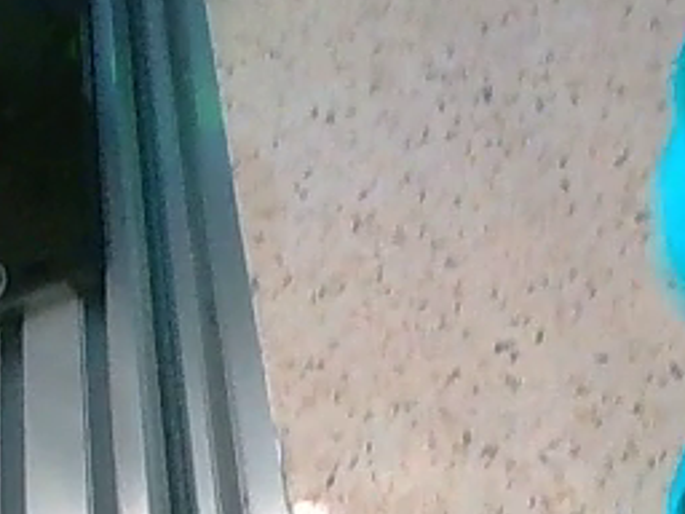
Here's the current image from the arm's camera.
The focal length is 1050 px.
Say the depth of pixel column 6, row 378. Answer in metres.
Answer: Roughly 0.342 m
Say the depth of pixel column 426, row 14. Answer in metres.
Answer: Roughly 0.350 m
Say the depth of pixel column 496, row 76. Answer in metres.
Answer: Roughly 0.328 m
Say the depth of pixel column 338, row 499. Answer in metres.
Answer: Roughly 0.279 m
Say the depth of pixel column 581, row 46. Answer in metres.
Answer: Roughly 0.321 m
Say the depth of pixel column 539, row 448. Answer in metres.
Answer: Roughly 0.265 m
